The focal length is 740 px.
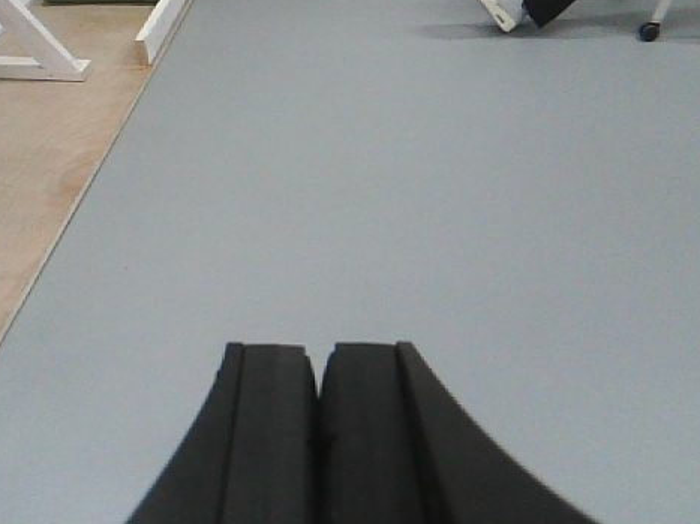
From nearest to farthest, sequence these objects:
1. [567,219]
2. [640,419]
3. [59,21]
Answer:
[640,419]
[567,219]
[59,21]

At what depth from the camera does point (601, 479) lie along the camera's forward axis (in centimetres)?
112.8

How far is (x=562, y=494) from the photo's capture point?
1064mm

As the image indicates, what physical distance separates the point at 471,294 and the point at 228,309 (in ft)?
1.49

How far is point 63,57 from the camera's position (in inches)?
78.20

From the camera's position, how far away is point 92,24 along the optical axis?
232.3 cm

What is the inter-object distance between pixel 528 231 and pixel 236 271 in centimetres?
60.8

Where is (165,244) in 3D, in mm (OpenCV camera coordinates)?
(-379, -35, 1517)

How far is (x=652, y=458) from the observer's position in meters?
1.16

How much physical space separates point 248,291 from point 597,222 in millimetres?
746

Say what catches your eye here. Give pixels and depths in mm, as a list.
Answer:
- grey floor (439, 196): 1651 mm

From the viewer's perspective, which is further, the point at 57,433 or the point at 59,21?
the point at 59,21

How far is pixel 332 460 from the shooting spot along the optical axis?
121 millimetres

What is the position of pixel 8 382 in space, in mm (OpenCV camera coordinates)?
(-570, 201, 1246)

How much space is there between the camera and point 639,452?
1165mm

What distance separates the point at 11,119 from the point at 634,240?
1.52m

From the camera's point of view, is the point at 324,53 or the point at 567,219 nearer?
the point at 567,219

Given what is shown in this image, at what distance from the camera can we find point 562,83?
6.731 feet
